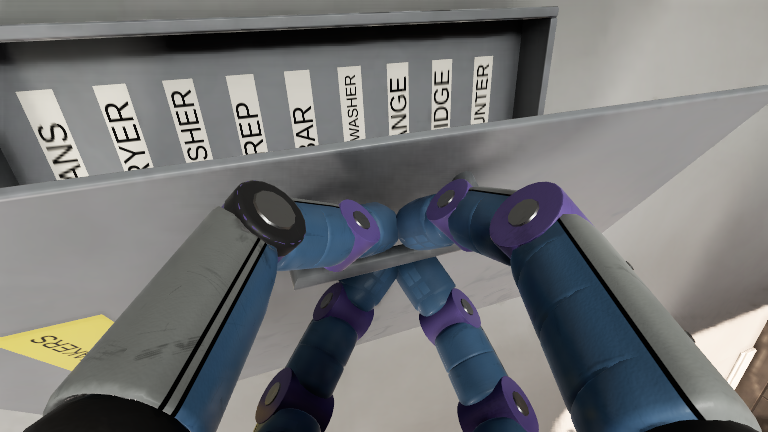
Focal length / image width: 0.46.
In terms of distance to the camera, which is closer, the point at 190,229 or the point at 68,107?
the point at 190,229

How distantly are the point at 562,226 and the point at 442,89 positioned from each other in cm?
36.0

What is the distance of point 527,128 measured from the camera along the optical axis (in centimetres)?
17.2

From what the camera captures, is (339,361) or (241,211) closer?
(241,211)

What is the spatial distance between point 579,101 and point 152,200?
21.70 inches

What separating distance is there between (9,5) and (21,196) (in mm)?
299

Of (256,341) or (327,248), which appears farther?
(256,341)

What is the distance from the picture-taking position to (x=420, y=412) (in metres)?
0.694

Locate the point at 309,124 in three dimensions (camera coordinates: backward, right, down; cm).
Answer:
(-37.8, -7.6, -9.4)

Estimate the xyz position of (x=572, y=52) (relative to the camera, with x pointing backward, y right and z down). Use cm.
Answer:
(-48.4, 24.8, -21.5)

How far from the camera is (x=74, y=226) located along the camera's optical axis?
0.134m

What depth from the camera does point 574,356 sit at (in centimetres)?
6.1

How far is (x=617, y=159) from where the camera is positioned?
0.766 ft

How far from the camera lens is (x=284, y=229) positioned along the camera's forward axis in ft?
0.314

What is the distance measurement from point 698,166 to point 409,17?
0.659 m

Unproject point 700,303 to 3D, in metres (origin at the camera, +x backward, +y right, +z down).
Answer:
(-0.897, 0.771, 0.213)

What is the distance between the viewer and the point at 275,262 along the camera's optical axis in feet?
0.287

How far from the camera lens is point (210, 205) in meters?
0.148

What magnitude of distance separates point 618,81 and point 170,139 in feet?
1.905

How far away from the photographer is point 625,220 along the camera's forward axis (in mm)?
666

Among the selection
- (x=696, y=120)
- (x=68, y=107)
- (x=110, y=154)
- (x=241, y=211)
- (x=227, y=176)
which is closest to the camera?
(x=241, y=211)

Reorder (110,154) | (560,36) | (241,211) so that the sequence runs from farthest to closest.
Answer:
1. (560,36)
2. (110,154)
3. (241,211)

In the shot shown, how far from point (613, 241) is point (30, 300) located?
777 millimetres
